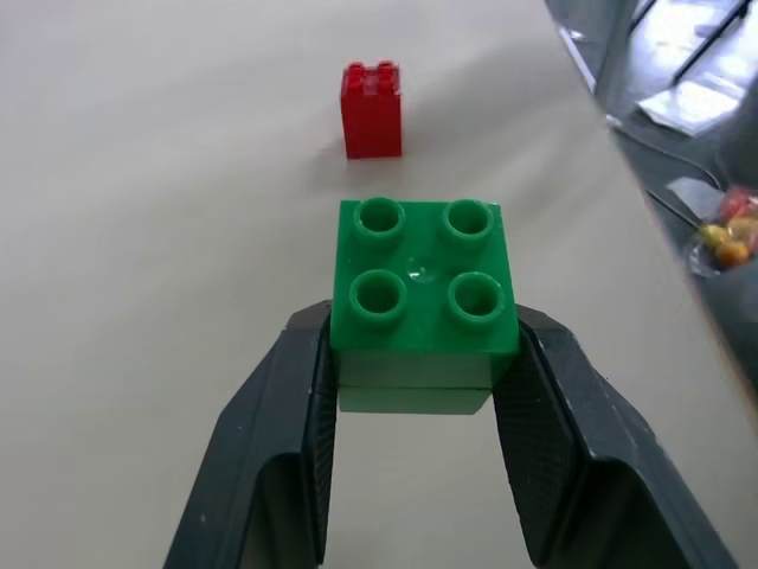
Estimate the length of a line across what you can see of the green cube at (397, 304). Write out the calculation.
True size ≈ 3.3 cm
Endpoints: (332, 303), (515, 308)
Size in pixels = √((515 − 332)² + (308 − 303)²) = 183 px
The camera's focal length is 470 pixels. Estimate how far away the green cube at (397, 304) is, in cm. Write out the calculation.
Distance = focal length × true size / size in pixels = 470 × 3.3 / 183 = 8.5 cm
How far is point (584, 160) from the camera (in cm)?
26.7
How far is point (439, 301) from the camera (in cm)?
8.4
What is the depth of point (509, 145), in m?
0.28
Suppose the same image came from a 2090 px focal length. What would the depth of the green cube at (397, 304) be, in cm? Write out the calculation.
Distance = focal length × true size / size in pixels = 2090 × 3.3 / 183 = 37.7 cm
